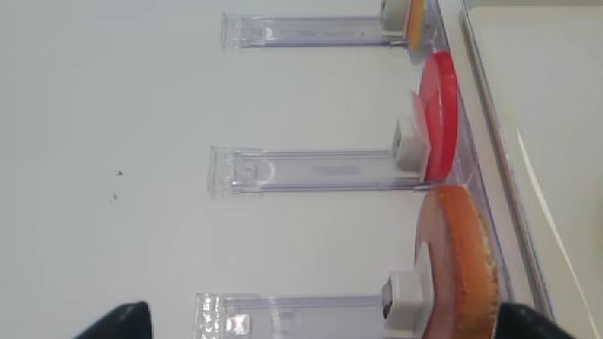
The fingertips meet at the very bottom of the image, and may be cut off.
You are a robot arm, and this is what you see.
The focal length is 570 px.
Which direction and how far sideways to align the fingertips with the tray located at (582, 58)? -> right 21.7 cm
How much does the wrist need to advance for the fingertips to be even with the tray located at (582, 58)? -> 37.4 cm
